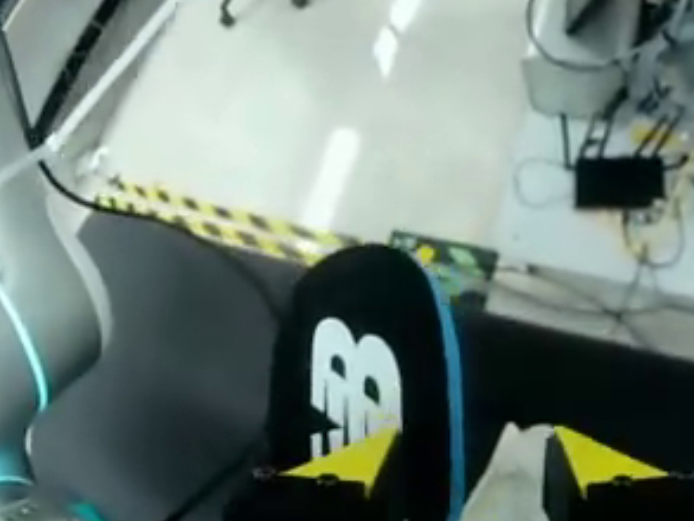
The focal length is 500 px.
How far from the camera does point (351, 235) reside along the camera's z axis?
4.486 ft

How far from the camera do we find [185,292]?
53.6 cm

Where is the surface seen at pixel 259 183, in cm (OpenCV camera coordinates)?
(-28.8, -24.1, 158.9)

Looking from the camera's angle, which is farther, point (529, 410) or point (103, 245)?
point (103, 245)

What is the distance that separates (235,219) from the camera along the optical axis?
63.00 inches

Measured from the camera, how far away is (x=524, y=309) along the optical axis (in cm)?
109.2

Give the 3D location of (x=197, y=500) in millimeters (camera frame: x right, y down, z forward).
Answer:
(-167, 241, 460)

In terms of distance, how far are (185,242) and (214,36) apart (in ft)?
5.79

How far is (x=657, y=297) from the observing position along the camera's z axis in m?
0.95

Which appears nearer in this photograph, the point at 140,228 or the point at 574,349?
the point at 574,349

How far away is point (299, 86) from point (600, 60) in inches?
42.02

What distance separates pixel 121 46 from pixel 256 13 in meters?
1.06

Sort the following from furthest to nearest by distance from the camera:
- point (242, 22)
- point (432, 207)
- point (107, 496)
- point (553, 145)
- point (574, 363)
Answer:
point (242, 22) → point (432, 207) → point (553, 145) → point (107, 496) → point (574, 363)

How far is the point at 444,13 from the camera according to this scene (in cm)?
144.4

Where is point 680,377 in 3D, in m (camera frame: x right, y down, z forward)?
(0.231, 0.088, 0.291)

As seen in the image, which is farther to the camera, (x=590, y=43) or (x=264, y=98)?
(x=264, y=98)

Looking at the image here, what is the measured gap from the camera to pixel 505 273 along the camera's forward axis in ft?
3.73

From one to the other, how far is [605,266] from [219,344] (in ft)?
2.60

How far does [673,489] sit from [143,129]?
89.90 inches

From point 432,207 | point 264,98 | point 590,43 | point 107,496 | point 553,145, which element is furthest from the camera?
point 264,98

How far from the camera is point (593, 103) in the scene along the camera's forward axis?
2.988 feet

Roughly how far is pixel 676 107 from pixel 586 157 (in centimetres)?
24.1

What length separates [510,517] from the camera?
0.811 ft
